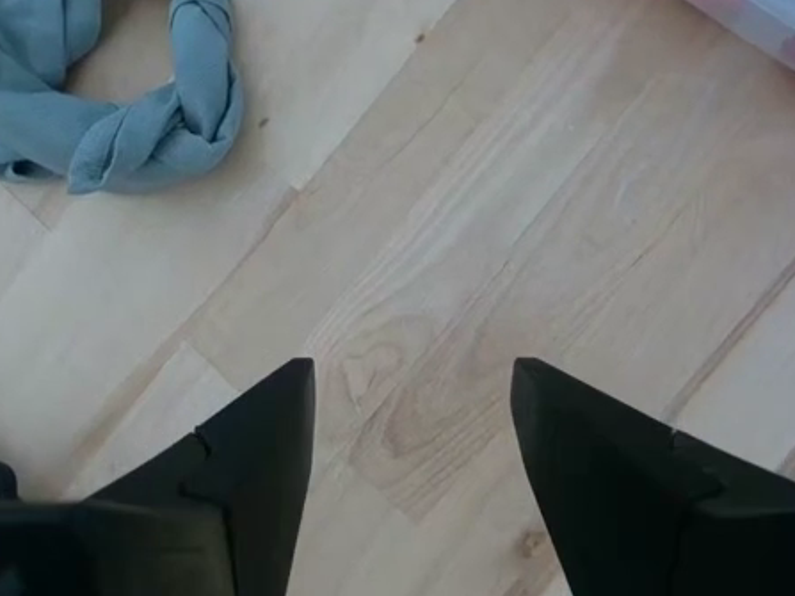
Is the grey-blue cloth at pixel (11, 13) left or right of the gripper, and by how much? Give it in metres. 0.183 m left
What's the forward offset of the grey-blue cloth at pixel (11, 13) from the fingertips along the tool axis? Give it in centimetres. 20.9 cm
